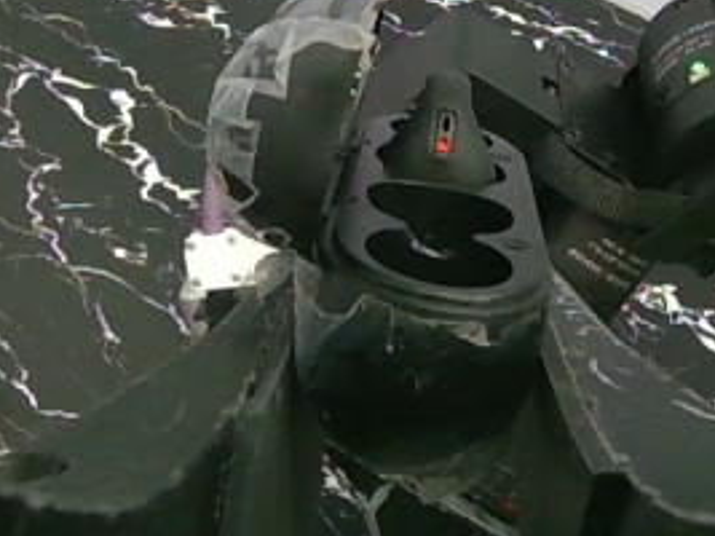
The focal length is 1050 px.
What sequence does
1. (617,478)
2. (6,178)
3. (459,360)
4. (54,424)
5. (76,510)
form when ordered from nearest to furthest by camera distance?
(76,510) < (617,478) < (459,360) < (54,424) < (6,178)

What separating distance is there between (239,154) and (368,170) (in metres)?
0.026

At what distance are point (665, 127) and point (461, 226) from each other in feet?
0.737

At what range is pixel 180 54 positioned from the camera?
2.296 feet

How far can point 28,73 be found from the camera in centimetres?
67.0

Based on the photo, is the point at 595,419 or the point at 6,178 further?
the point at 6,178

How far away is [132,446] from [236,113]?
0.032 meters

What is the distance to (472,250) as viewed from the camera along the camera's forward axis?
0.112 m

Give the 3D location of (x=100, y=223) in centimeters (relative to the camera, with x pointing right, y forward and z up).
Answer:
(-14.2, 59.1, 2.6)

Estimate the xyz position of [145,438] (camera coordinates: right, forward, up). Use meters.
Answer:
(-0.016, 0.084, -0.013)

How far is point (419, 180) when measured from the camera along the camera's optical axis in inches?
4.80

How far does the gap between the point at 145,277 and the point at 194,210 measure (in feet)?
0.181

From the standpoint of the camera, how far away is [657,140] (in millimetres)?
329

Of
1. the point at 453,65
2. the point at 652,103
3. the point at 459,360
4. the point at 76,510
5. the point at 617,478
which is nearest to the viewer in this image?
the point at 76,510

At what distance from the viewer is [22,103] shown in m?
0.652

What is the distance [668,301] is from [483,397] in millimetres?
518

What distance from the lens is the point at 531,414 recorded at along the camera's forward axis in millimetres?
107

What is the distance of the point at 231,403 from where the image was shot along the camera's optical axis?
0.302ft

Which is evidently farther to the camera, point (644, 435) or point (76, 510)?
point (644, 435)

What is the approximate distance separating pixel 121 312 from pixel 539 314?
46.7 centimetres

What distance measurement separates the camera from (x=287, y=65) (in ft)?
0.309

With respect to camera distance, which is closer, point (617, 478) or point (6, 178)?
point (617, 478)

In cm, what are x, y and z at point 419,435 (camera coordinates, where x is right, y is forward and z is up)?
(0.6, 10.8, -1.7)
